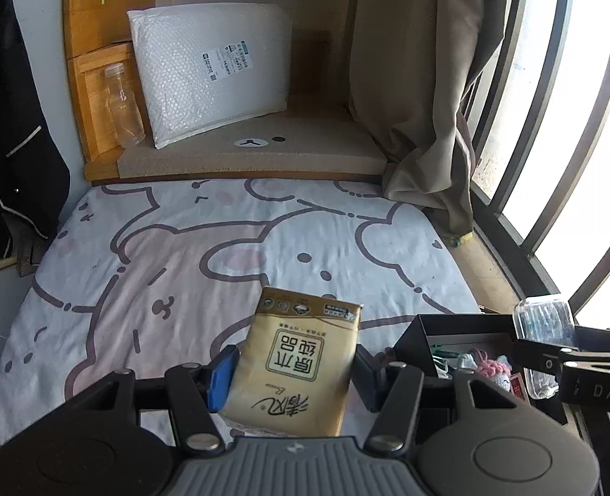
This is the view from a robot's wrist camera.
What distance is the spot at column 321, row 245 from the camera at?
Close to 0.486 metres.
Estimate the distance between the camera and the cartoon bedsheet at column 170, row 259.
0.420 metres, roughly.
Who's farther from the camera here, the curtain at column 420, row 100 or the tan tissue pack at column 299, row 363?
The curtain.
depth of the black box at column 453, row 330
About 0.352 metres.
Along the viewing direction, how far away is the tan mat at column 295, row 142?
Roughly 0.624 metres.
Let me check the distance from the curtain at column 420, row 100 to the tan tissue pack at column 299, row 363.
Roughly 0.624 metres.
